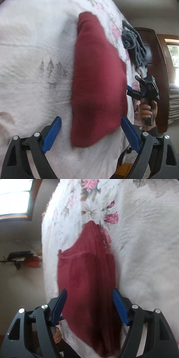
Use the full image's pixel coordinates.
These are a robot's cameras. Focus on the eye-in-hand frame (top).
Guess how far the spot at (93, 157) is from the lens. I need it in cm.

18.2 centimeters.

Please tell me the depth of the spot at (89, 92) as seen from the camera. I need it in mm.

133 millimeters.

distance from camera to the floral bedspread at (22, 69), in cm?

7.4 centimeters.

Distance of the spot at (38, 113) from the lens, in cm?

9.2 centimeters.

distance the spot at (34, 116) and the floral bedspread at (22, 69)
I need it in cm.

6.0 centimeters.

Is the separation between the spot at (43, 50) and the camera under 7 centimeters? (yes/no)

No.

